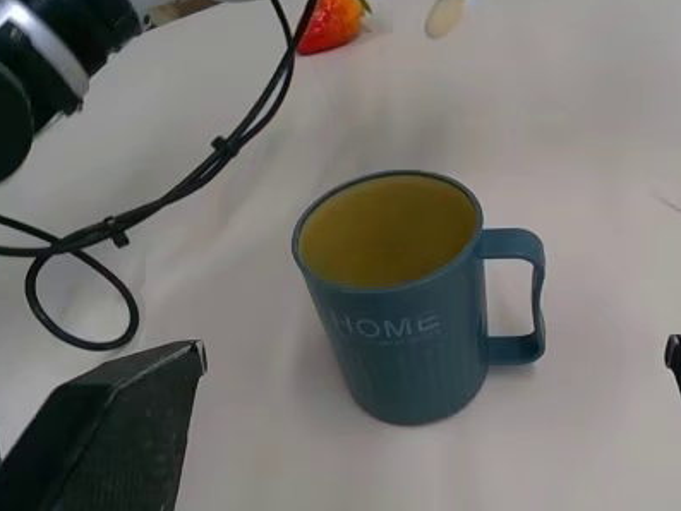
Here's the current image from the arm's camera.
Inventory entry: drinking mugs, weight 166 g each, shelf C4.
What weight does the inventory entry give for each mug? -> 166 g
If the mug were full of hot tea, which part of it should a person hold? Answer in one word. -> Handle
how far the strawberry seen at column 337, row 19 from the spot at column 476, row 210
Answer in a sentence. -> From the strawberry seen at column 337, row 19 to the spot at column 476, row 210 it is 39.3 cm.
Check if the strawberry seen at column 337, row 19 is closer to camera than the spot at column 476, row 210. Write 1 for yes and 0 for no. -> 0
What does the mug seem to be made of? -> It looks like it is made of plastic.
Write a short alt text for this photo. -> A mug stands on a pale surface near a robot gripper and some black cables.
